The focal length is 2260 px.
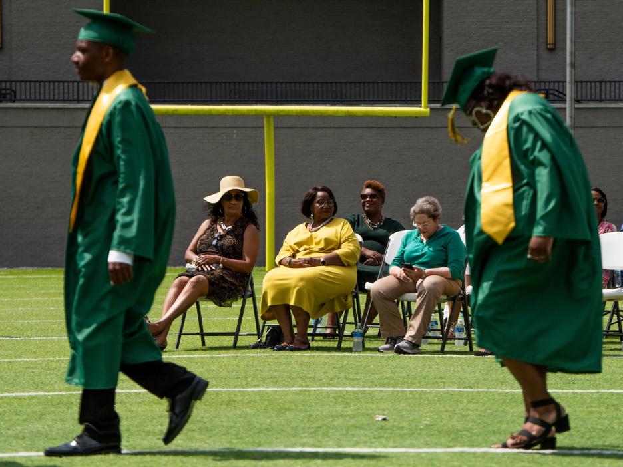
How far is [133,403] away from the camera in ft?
41.7

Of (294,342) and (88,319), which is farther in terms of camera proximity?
(294,342)

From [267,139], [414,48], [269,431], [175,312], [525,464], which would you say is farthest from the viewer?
[414,48]

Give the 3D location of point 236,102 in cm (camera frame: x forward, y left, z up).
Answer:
(5741, 190, 332)

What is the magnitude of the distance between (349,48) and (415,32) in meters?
1.79

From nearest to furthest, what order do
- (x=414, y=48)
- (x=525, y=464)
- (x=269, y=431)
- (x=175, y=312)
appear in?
(x=525, y=464) < (x=269, y=431) < (x=175, y=312) < (x=414, y=48)

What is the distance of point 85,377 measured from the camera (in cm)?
931

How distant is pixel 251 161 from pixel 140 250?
45043 mm

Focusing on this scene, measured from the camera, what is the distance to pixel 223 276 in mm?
19392

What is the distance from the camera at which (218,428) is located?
435 inches

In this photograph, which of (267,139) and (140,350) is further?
(267,139)

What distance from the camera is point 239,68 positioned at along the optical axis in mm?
60346

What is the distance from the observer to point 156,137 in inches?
382

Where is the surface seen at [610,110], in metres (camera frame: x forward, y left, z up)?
(53.84, -7.13, 2.94)

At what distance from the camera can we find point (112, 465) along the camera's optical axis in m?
9.06

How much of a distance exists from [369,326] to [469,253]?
37.2 feet

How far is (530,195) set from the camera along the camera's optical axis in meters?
9.56

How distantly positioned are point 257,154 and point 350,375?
128 ft

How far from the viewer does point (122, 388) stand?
1415 cm

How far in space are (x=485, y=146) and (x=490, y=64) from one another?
64 centimetres

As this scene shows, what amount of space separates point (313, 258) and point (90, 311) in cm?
1023

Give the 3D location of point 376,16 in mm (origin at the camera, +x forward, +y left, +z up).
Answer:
(59967, -1723, 5753)

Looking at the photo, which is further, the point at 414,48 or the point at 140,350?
the point at 414,48
